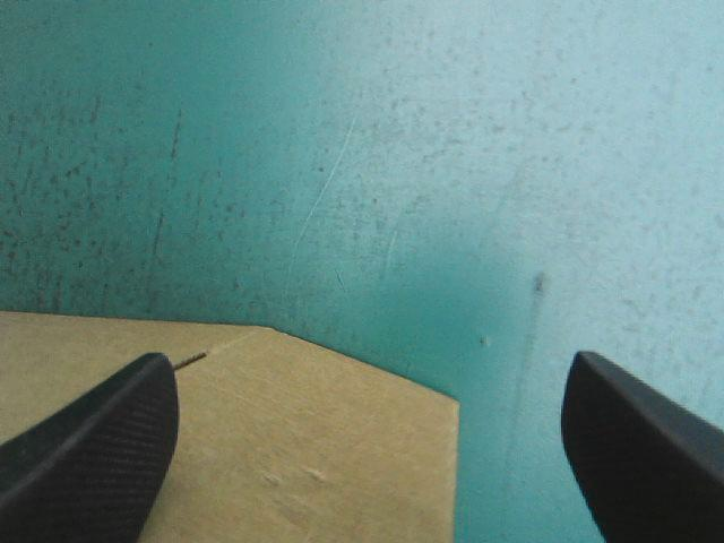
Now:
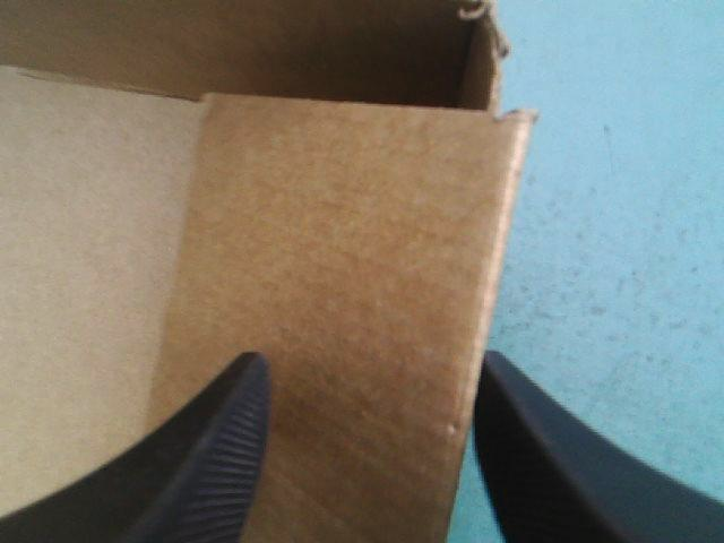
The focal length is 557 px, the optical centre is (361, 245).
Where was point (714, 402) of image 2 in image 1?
[601, 185]
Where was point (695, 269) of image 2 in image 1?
[573, 79]
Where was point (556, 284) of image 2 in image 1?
[460, 114]
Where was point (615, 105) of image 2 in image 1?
out of view
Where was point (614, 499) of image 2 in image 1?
on the gripper
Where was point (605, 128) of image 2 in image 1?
out of view
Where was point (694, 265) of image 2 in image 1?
[571, 76]
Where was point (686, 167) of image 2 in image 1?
out of view
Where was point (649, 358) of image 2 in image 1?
[544, 159]
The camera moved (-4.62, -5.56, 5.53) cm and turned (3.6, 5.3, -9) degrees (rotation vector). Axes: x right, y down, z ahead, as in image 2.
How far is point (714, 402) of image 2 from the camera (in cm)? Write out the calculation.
Same point in image 1: (601, 185)
Lens distortion: small
Corrected for the turn = (601, 185) rotated by (-3.6, -5.3, 9) degrees = (545, 254)
Shift in x = 545 - 714 = -169 px
Pixels from centre = 545 - 361 = 184 px
Depth = (focal length · move right - pixels from centre · move ahead) / shift = (557 · (-4.62) - 184 · 5.53) / (-169) = (-2573.34 - 1017.52) / (-169) = -3590.86 / (-169) = 21.2 cm
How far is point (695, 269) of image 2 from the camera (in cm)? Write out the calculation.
Same point in image 1: (573, 79)
Lens distortion: small
Corrected for the turn = (573, 79) rotated by (-3.6, -5.3, 9) degrees = (533, 150)
Shift in x = 533 - 695 = -162 px
Pixels from centre = 533 - 361 = 172 px
Depth = (focal length · move right - pixels from centre · move ahead) / shift = (557 · (-4.62) - 172 · 5.53) / (-162) = (-2573.34 - 951.16) / (-162) = -3524.5 / (-162) = 21.8 cm
